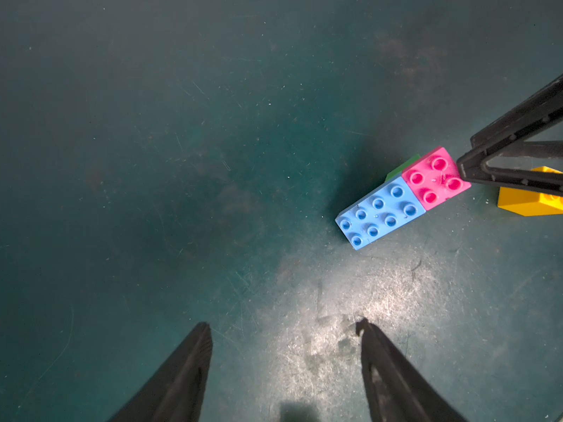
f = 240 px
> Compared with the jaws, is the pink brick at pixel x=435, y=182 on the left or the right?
right
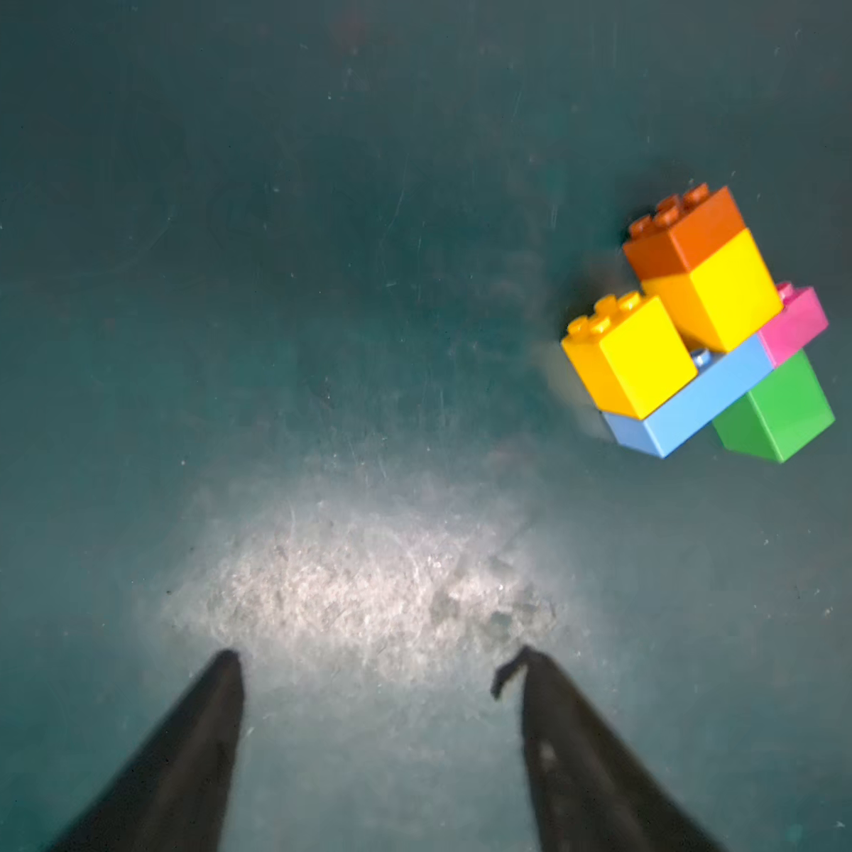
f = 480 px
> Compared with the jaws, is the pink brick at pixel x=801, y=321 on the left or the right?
right
